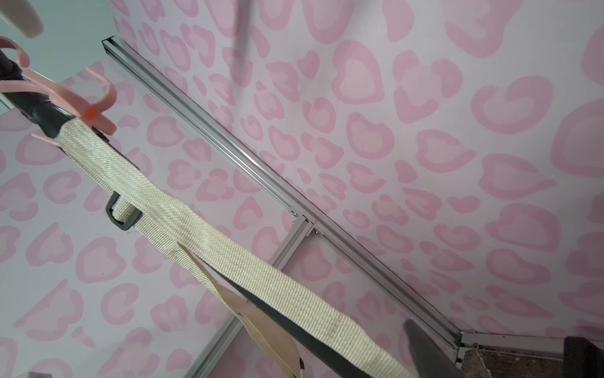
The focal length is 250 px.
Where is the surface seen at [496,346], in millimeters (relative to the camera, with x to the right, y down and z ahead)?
(345, 261, 425)

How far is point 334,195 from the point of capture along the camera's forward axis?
1.528ft

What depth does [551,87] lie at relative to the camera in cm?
20.6

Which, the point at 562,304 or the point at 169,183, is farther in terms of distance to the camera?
the point at 169,183

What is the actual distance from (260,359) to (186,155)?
41.6 centimetres

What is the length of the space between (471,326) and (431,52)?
0.460 metres

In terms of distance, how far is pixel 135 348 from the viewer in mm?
402

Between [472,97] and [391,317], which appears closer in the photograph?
[472,97]

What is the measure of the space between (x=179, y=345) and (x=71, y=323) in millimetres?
157

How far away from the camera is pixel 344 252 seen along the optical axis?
1.706ft

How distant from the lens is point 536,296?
329 millimetres

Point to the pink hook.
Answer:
(73,98)

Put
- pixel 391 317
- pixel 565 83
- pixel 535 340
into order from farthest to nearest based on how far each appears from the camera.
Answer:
pixel 391 317
pixel 535 340
pixel 565 83

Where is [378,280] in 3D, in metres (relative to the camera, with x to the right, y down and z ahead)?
(0.158, 0.175, 0.506)

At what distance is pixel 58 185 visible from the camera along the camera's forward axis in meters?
0.456

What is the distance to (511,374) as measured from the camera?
37.0 centimetres

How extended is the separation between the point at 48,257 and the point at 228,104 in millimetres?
377

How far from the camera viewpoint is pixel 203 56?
459mm
